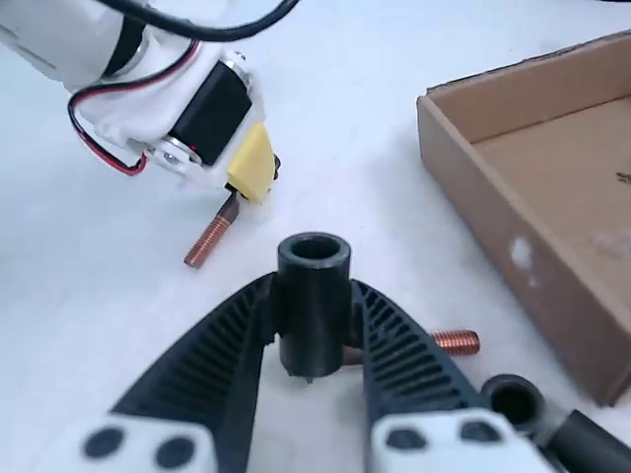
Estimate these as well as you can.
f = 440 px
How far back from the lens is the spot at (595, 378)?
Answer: 14.7 centimetres.
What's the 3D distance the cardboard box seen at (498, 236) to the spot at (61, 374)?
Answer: 19.6 centimetres.
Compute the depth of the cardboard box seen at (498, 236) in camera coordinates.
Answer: 18.2 centimetres.
